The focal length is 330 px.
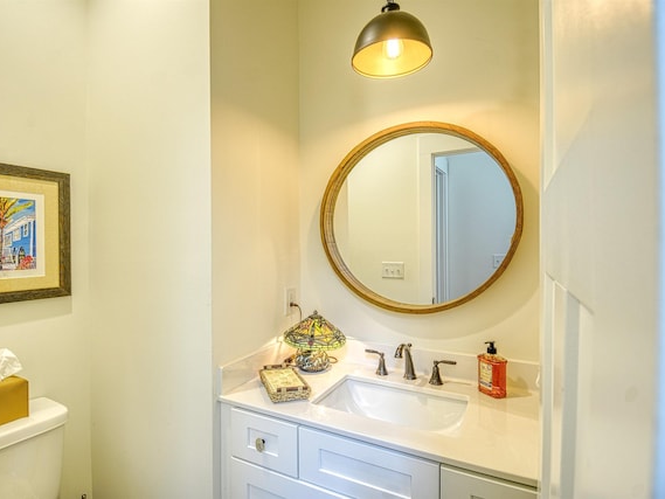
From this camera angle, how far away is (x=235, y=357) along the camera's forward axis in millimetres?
1215

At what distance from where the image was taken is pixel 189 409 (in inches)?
45.7

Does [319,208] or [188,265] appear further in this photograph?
[319,208]

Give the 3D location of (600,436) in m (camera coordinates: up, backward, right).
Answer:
(-0.13, -0.24, 0.19)

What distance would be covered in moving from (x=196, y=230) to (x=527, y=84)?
127 centimetres

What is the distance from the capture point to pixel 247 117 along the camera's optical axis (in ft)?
4.20

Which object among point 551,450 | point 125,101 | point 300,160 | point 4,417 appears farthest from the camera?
point 300,160

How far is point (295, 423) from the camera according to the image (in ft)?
3.33

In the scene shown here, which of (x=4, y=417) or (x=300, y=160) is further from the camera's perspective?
(x=300, y=160)

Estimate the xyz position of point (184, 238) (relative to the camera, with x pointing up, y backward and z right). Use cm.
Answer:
(4, -117, -52)

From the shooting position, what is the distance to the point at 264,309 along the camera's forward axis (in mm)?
1375

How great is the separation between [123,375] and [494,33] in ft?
6.39

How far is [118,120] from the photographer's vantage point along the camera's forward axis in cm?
134

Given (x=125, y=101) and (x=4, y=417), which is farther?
(x=125, y=101)

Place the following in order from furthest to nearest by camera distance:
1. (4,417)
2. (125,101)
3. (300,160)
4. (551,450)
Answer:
(300,160) > (125,101) > (4,417) > (551,450)

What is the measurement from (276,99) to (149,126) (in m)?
0.53

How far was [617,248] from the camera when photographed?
0.67 ft

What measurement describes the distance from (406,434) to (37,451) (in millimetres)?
1204

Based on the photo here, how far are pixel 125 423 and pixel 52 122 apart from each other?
1239 millimetres

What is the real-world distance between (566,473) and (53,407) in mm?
1553

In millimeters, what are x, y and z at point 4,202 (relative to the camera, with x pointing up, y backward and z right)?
(166, -1165, -1169)

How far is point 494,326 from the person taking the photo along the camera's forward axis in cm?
126

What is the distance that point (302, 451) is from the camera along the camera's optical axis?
100 centimetres
